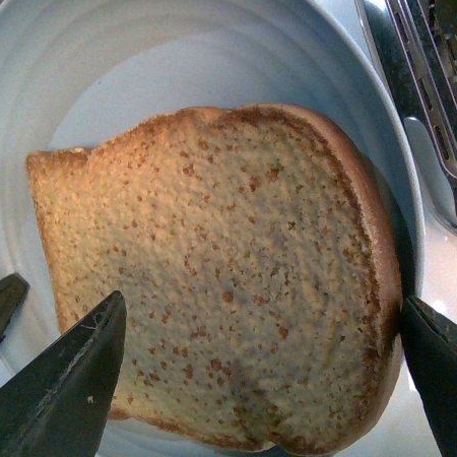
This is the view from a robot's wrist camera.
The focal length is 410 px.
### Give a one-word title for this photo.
Toast

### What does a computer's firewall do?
It monitors network traffic and blocks connections that aren't allowed.

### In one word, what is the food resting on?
Plate

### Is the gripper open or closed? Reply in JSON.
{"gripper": "open"}

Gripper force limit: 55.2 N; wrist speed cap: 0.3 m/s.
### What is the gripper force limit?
55.2 N

### Need the left-right offset of the bread at (218, 273) wrt the fingertips. Reply in plain English.
1 cm to the left to line up with the bread at (218, 273).

